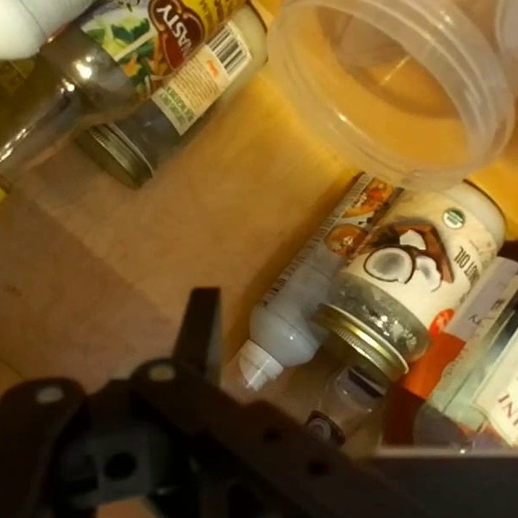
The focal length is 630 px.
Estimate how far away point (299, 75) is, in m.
0.300
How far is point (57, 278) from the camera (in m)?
0.438
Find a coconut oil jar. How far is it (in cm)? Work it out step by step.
Location: (409, 276)
Edges: (367, 238), (458, 308)
Size in the image = sqrt((458 - 367)^2 + (308 - 238)^2) = 115 px
True size ≈ 7.1 cm
Distance = focal length * true size / size in the image = 630 * 7.1 / 115 = 38.9 cm
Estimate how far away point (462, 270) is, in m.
0.392
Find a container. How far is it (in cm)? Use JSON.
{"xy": [409, 26], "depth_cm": 22.6}
